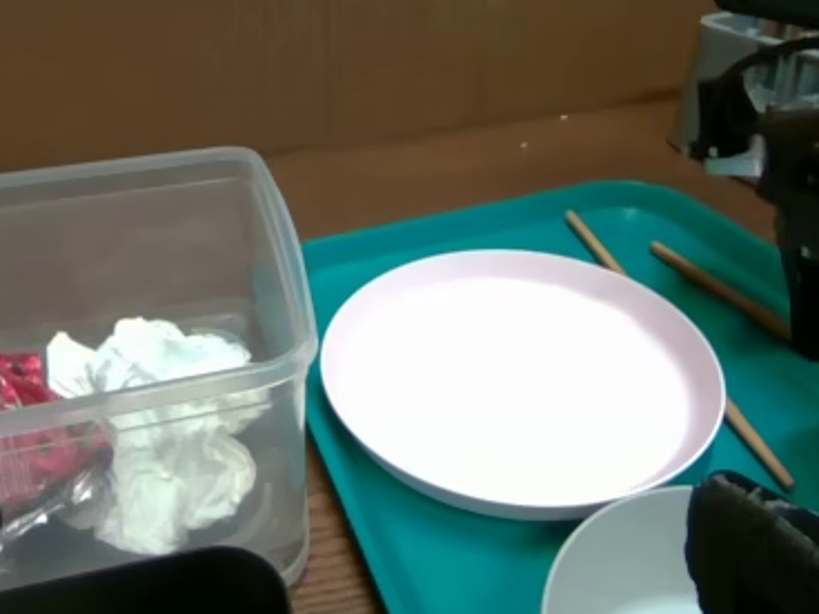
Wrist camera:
1. The red wrapper near column 36, row 461 — left of the gripper or not?
Yes.
2. Check whether the teal tray near column 457, row 561 sits less than 30 centimeters away from the jaw tips.
Yes.
3. Would the hand remain short of the red wrapper near column 36, row 461 following a 20 centimeters forward move along its axis?
No.
